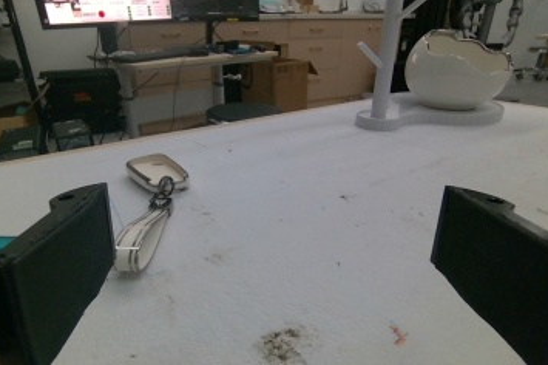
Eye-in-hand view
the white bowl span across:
127 millimeters
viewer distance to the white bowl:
446 millimeters
